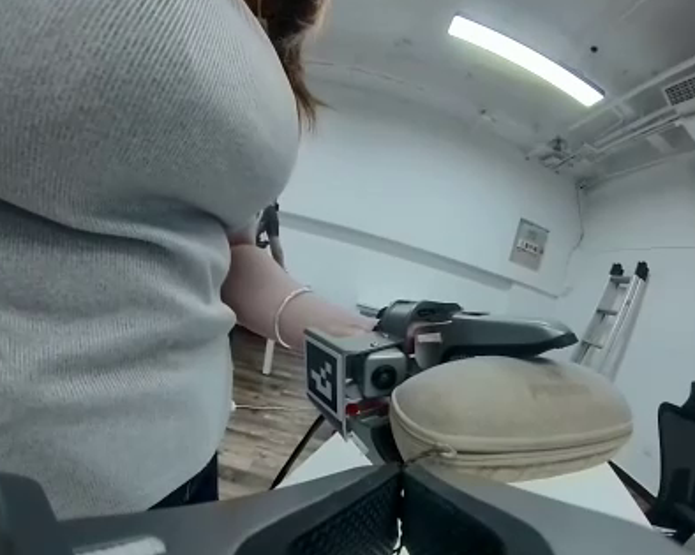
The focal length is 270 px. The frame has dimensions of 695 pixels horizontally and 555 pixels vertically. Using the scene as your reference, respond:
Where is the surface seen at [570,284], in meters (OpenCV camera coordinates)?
(2.559, -0.032, 2.436)

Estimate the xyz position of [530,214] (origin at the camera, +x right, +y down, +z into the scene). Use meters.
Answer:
(2.054, -0.831, 2.654)

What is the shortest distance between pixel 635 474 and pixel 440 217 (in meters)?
3.050

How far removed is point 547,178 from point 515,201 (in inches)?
22.09

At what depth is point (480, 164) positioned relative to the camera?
8.959 ft

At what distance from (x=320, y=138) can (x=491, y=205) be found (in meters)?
2.036

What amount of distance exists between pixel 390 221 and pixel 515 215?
144.4 cm

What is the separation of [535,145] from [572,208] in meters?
0.904

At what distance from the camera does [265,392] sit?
1.894 meters

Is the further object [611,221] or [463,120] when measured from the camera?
[463,120]

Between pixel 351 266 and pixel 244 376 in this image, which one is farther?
pixel 351 266

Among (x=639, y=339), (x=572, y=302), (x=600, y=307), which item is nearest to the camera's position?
(x=639, y=339)

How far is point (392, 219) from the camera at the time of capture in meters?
2.874

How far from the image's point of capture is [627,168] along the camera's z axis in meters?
1.862

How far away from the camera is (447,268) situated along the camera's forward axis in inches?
111.19

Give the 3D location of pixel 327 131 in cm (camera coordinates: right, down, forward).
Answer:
(-26.7, -164.2, 295.9)

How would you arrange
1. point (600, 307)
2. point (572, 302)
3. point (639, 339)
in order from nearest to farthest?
1. point (639, 339)
2. point (600, 307)
3. point (572, 302)

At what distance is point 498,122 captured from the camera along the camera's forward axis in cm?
253.3

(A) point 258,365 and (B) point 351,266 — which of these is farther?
(B) point 351,266

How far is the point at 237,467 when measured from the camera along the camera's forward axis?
1.171 m

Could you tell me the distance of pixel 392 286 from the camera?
2.903 m

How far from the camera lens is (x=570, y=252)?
2.569 meters

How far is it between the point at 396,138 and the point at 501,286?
2.052m
